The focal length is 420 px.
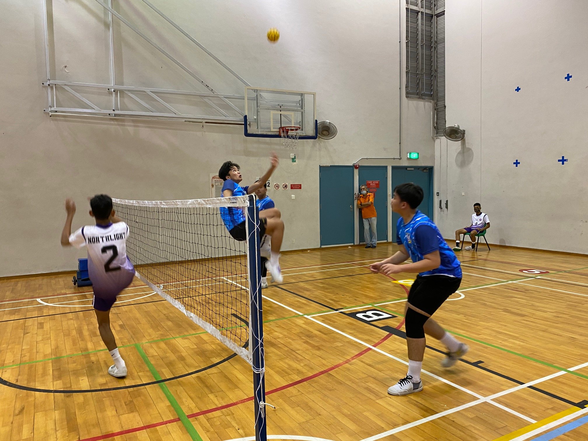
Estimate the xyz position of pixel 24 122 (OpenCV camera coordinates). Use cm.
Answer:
(-595, -215, 935)

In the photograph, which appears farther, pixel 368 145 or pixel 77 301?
pixel 368 145

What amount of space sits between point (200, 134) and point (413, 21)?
864cm

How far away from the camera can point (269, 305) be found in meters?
6.68

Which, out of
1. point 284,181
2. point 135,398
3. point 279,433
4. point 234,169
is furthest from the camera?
point 284,181

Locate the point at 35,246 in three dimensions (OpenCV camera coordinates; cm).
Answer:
(-583, 58, 955)

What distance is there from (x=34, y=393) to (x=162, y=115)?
7.89 metres

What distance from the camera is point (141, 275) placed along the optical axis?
22.8 ft

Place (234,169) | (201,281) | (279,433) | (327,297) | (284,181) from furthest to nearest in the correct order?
(284,181) → (201,281) → (327,297) → (234,169) → (279,433)

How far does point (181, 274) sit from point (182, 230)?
1530mm

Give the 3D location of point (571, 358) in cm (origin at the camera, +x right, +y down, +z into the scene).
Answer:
(285, 141, 435)

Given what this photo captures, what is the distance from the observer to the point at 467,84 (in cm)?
1369

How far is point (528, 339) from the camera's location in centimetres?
495

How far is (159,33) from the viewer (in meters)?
10.6

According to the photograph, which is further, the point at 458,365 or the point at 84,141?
the point at 84,141

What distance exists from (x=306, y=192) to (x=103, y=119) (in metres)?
5.73

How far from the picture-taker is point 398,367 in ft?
13.8

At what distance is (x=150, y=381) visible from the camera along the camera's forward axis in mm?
4020

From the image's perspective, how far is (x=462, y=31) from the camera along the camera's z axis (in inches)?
544

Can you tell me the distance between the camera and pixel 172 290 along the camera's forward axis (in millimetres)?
7656

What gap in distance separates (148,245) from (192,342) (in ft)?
19.9

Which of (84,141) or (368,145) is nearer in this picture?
(84,141)

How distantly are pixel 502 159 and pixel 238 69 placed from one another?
27.0 ft
